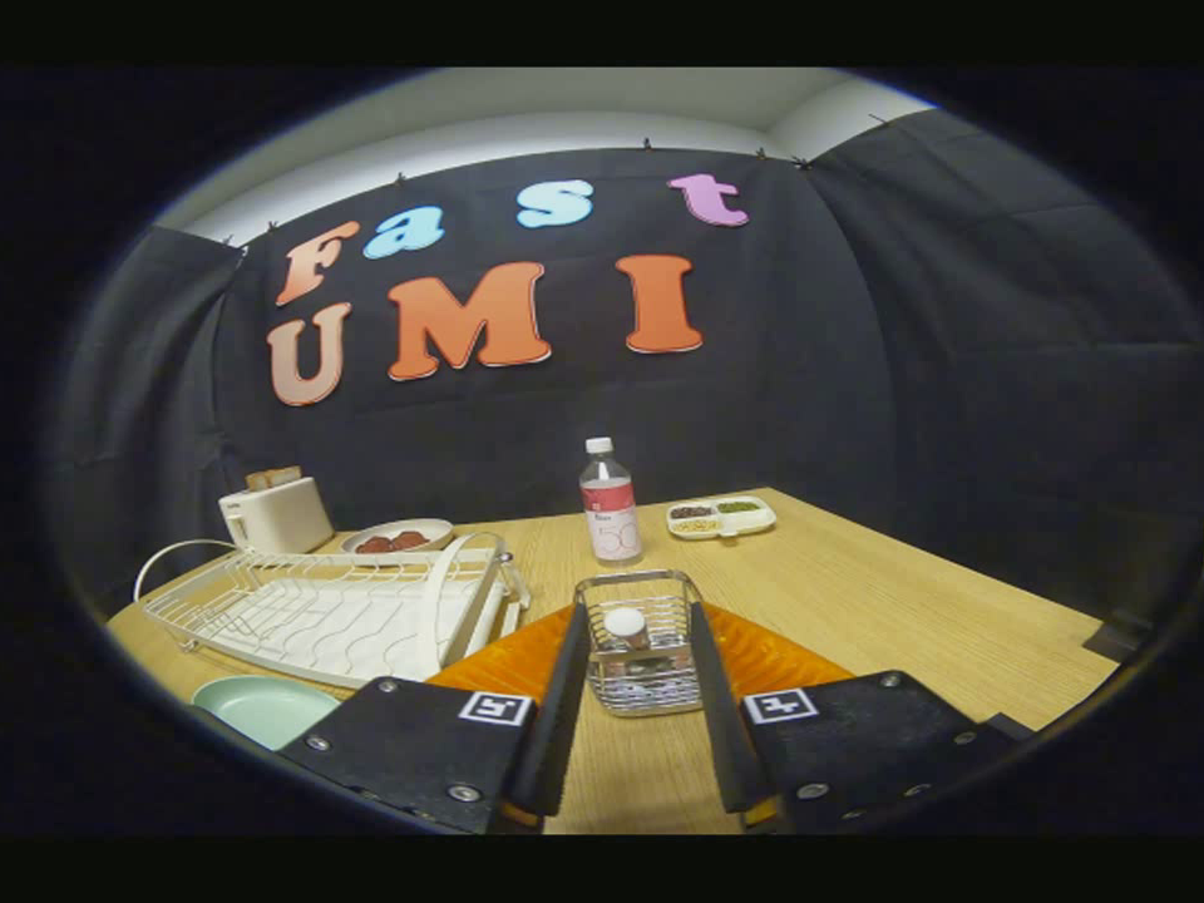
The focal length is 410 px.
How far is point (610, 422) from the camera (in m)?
0.806
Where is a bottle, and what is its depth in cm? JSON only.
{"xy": [607, 480], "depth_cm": 48.0}
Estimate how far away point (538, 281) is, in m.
0.747
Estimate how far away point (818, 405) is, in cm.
82.3
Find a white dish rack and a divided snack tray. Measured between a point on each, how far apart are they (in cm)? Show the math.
White dish rack: pixel (334, 618), depth ≈ 34.8 cm
Divided snack tray: pixel (712, 524), depth ≈ 57.2 cm
Difference in the image plane ≈ 46.6 cm
Depth difference = 57.2 - 34.8 = 22.4 cm
Straight-line distance = √(difference in the image plane² + depth difference²) = √(46.6² + 22.4²) = 51.7 cm
